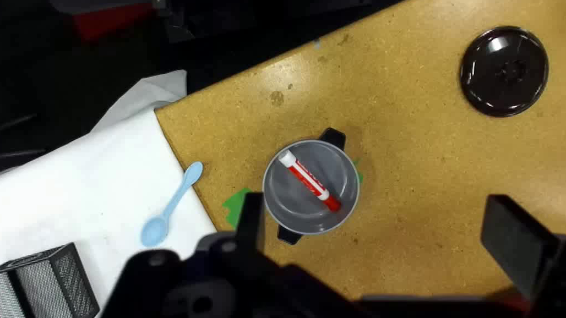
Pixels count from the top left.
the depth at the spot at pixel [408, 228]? 0.583 m
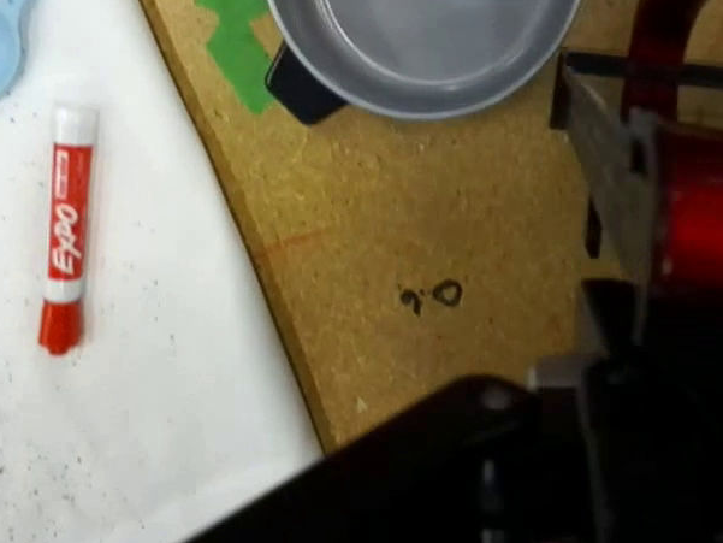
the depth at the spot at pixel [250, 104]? 0.411 m
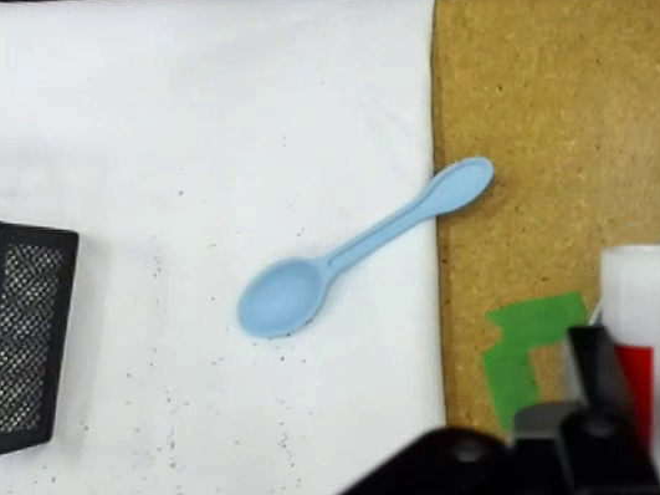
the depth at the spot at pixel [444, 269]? 0.438 m
